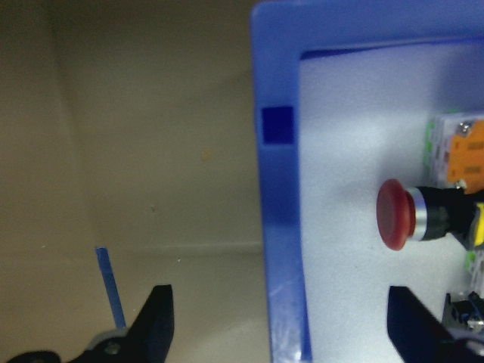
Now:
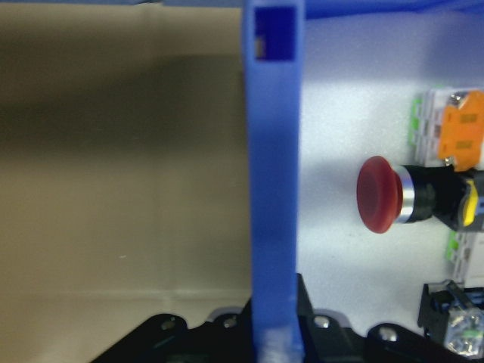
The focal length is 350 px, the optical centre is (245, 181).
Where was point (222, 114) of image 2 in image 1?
out of view
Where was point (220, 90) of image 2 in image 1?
out of view
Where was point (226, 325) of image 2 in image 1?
on the gripper
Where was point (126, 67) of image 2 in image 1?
out of view
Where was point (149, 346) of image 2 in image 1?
on the gripper
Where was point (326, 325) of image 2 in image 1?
on the gripper
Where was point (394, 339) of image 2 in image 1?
on the gripper
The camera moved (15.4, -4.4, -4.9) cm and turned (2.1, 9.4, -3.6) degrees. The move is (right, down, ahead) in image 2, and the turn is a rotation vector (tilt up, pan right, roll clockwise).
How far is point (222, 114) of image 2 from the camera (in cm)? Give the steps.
Same point in image 1: out of view, so can't triangulate
Depth ~ 26.5 cm
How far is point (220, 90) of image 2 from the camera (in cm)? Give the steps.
Same point in image 1: out of view, so can't triangulate
Depth ~ 26.0 cm
